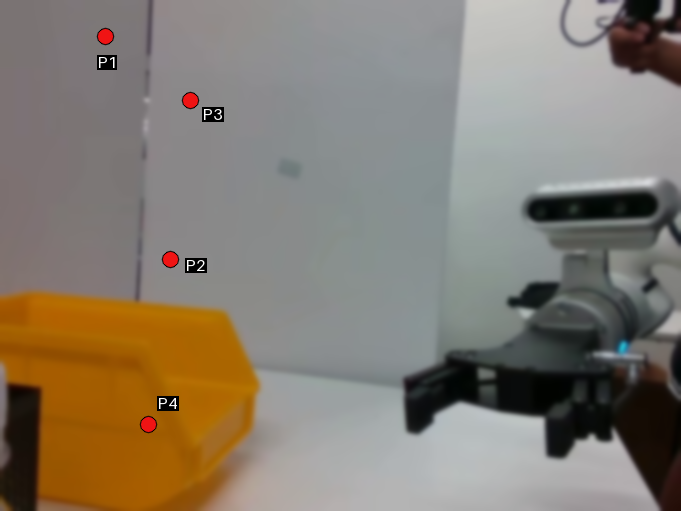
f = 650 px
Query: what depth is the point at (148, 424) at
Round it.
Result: 17 inches.
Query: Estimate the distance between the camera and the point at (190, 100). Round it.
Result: 34 inches.
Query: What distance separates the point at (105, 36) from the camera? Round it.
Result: 30 inches.
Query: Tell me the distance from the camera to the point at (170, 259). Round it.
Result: 35 inches.
